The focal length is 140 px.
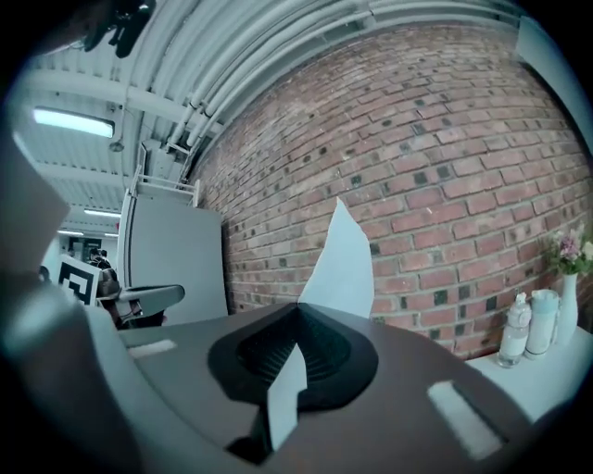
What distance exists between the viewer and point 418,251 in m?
0.318

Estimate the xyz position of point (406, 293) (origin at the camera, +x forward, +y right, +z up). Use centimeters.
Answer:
(32.4, 31.1, -17.4)

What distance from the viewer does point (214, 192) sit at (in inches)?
42.83

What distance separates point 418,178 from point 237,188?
36.56 inches

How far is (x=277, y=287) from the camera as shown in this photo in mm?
594

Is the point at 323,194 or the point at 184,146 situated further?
the point at 184,146

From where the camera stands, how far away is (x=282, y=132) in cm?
65.9

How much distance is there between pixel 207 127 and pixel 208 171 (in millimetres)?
460

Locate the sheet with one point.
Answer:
(345,264)

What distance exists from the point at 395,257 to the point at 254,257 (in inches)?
24.19

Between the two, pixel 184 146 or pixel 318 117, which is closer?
pixel 318 117

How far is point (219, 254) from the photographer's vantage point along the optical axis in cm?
75.6

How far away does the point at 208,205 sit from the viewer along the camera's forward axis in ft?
3.715

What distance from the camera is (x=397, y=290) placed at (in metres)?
0.339

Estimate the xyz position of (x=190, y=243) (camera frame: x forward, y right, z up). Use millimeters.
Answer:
(624, -561, -49)

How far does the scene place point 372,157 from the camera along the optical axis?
1.319 ft

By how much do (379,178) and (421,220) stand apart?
181 millimetres

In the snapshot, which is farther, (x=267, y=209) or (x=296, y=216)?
(x=267, y=209)
